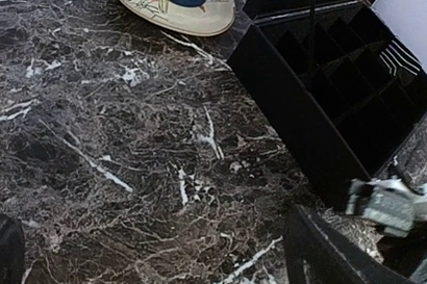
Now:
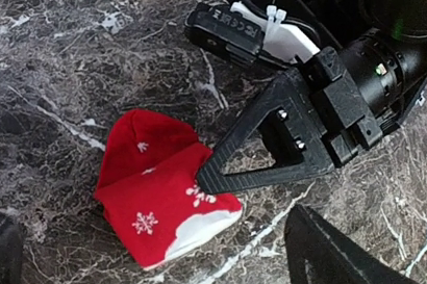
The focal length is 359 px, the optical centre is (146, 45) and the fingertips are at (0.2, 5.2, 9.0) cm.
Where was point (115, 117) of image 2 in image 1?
[128, 156]
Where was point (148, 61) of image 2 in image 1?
[159, 113]
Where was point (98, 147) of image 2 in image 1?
[112, 179]
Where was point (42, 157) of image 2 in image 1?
[63, 182]
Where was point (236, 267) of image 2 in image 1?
out of view
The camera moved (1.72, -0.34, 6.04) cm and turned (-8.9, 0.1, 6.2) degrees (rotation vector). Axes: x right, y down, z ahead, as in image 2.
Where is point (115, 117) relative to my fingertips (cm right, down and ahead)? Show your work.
In image 1: (128, 156)
Lens distortion: small
Without the rotation = (128, 156) rotated by (8.9, -0.1, -6.2) degrees = (137, 99)
Disparity in x = 137 - 115 = 22 px
Pixels from centre = 137 - 146 = -9 px
Depth = (focal length × move right - pixels from centre × move ahead) / disparity = (359 × 1.72 - (-9) × 6.04) / 22 = (617.48 - (-54.36)) / 22 = 671.84 / 22 = 30.5 cm
Right of the camera = (x - centre x) × depth / focal length = (115 - 146) × 30.5 / 359 = -2.6 cm
Down from the camera = (y - centre y) × depth / focal length = (117 - 45) × 30.5 / 359 = 6.1 cm
From the fingertips = (right, down, depth) - fingertips = (-2.6, 6.1, 30.5) - (0.2, 5.2, 9.0) = (-2.8, 0.9, 21.5) cm
Between the fingers? no
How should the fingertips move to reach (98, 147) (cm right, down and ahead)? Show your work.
In image 1: (112, 179)
Lens distortion: small
Without the rotation = (112, 179) rotated by (8.9, -0.1, -6.2) degrees = (124, 121)
Disparity in x = 124 - 98 = 26 px
Pixels from centre = 124 - 146 = -22 px
Depth = (focal length × move right - pixels from centre × move ahead) / disparity = (359 × 1.72 - (-22) × 6.04) / 26 = (617.48 - (-132.88)) / 26 = 750.36 / 26 = 28.9 cm
Right of the camera ≈ -4.0 cm
Down from the camera ≈ 8.5 cm
From the fingertips = (right, down, depth) - fingertips = (-4.0, 8.5, 28.9) - (0.2, 5.2, 9.0) = (-4.2, 3.3, 19.9) cm
Between the fingers? no
